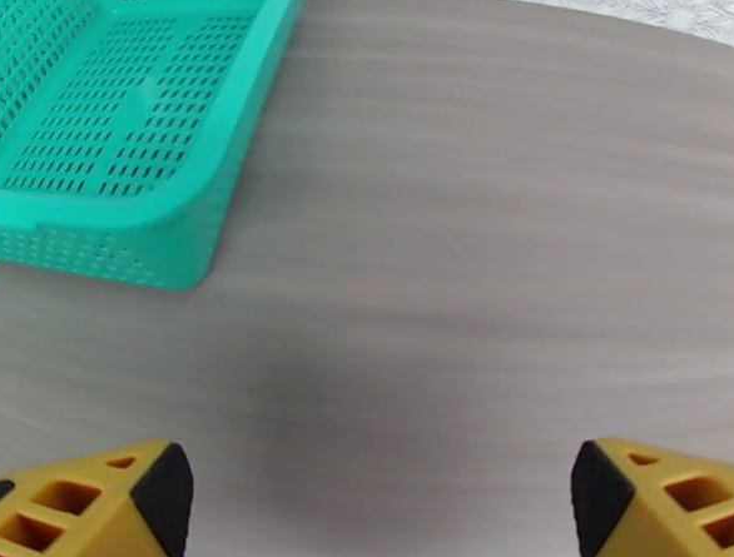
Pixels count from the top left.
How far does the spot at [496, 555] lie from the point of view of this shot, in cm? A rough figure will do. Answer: 19 cm.
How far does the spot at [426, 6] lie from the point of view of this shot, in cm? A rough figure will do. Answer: 43 cm.
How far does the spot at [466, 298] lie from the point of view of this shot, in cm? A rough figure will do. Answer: 26 cm.
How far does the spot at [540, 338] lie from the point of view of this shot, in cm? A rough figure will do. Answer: 25 cm.
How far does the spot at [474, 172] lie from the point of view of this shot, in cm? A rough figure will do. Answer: 31 cm.
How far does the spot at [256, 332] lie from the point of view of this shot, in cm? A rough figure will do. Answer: 25 cm.
